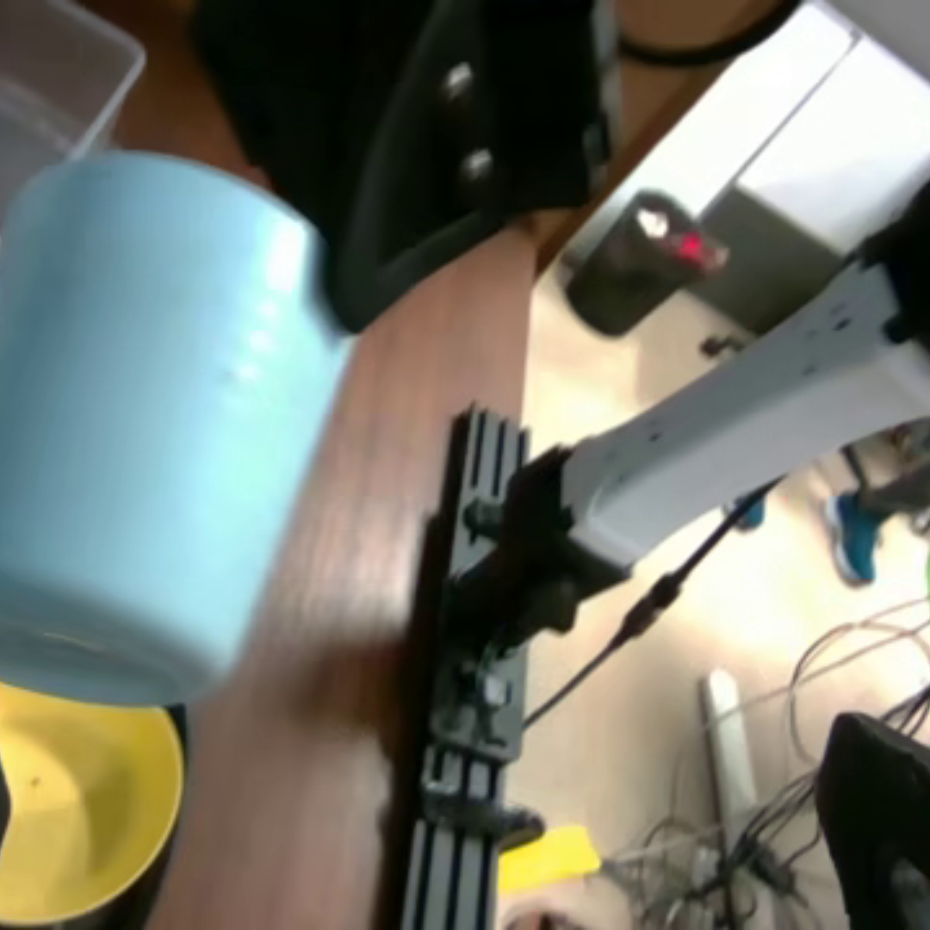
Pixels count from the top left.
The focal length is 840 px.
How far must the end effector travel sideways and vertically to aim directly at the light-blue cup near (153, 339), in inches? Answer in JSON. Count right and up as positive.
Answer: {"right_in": -1.7, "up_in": 1.2}
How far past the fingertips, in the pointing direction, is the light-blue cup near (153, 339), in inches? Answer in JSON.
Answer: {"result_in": 2.5}
